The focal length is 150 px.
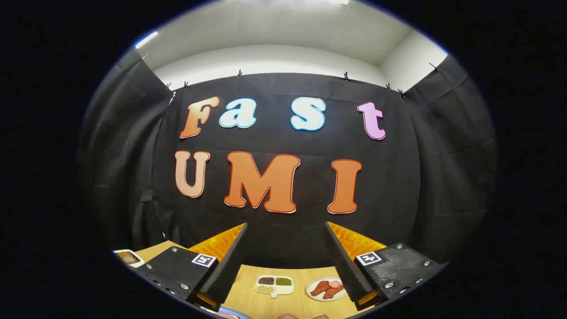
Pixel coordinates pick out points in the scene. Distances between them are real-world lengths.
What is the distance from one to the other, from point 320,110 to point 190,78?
1398 mm

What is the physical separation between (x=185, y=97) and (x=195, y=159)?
69.9cm

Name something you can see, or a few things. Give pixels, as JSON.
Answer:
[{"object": "divided white tray", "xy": [274, 285]}, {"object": "wooden table", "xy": [248, 301]}]

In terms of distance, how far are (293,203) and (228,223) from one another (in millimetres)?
375

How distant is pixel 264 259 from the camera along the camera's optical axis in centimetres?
61.5

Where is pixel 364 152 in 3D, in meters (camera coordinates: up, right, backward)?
(0.076, 0.396, -0.664)

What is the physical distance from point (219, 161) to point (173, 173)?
439 millimetres

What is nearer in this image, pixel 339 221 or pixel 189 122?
pixel 339 221

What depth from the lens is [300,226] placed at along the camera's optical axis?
2.065ft

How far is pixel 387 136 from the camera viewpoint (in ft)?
2.20

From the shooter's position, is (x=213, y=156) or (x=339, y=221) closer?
(x=339, y=221)

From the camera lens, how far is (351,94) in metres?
0.73

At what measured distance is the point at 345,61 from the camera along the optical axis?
3.479 feet

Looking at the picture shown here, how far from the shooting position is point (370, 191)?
24.81 inches

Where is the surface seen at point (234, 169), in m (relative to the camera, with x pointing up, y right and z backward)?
(-0.027, -0.269, -0.703)

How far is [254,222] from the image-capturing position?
65.4 cm

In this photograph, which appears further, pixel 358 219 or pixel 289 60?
pixel 289 60

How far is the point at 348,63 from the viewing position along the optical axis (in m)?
1.05
